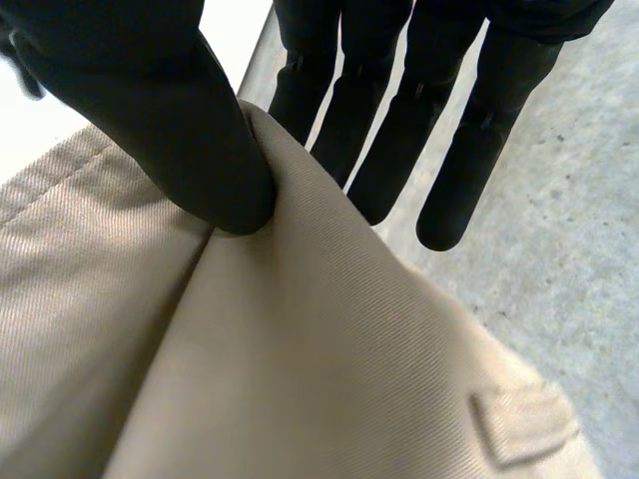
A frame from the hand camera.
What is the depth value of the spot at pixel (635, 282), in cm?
49.1 centimeters
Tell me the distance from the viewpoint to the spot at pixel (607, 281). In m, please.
0.508 meters
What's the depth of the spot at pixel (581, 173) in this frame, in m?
0.528 meters
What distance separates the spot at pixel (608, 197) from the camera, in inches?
20.1 inches
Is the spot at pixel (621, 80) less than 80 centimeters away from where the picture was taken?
Yes
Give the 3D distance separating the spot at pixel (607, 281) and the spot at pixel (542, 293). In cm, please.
7.8 centimeters
